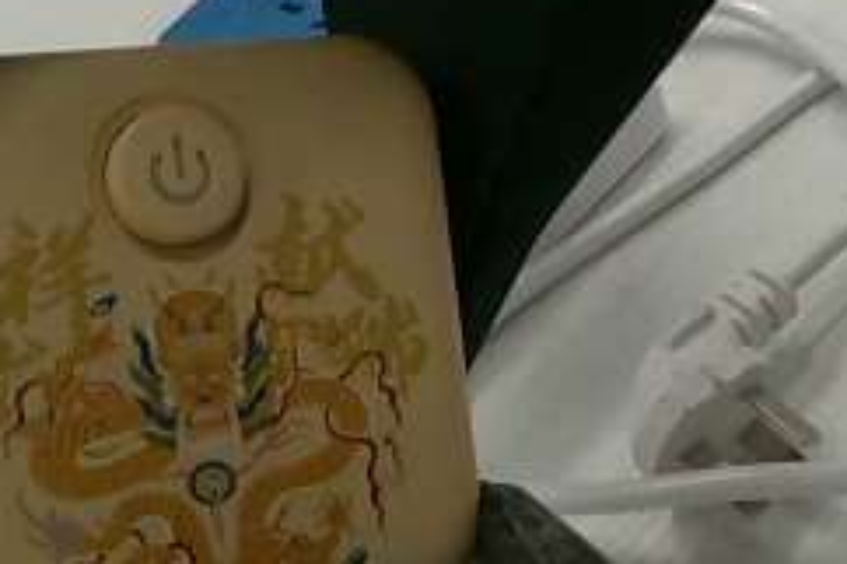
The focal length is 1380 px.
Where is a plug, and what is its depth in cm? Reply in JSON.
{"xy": [708, 401], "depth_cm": 26.4}
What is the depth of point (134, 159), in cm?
12.3
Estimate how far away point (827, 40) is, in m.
0.34
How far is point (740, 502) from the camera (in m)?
0.27
